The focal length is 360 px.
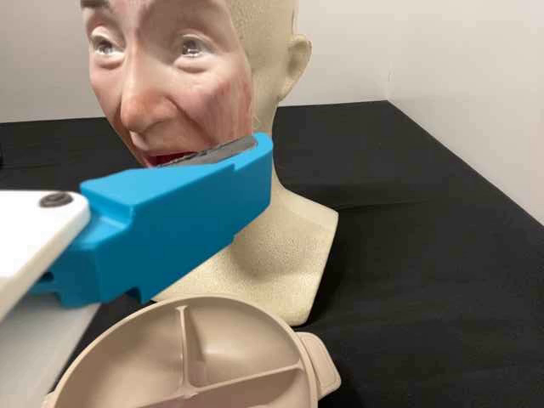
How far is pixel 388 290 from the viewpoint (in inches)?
14.70

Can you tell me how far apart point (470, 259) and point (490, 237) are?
0.174 feet

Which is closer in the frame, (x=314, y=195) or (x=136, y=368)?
(x=136, y=368)

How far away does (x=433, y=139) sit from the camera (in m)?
0.692

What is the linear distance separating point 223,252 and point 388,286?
17.4 cm

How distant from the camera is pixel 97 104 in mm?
917

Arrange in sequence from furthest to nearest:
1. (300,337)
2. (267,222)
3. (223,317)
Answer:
(267,222) → (223,317) → (300,337)

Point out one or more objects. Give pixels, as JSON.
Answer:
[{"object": "thin grey strip", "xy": [214, 153]}]

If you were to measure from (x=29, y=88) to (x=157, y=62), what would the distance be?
894 mm

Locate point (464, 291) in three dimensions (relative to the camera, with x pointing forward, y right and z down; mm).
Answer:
(367, 185, 92)

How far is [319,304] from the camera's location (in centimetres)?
36.1

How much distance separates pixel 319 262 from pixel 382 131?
0.480 metres

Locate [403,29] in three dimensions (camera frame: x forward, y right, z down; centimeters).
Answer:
(82.4, 28.0, -37.9)

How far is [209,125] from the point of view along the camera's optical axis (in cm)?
22.6

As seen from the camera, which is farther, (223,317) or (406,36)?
(406,36)

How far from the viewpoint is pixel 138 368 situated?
297mm

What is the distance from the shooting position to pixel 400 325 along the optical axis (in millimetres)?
336

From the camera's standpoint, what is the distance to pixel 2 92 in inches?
35.71
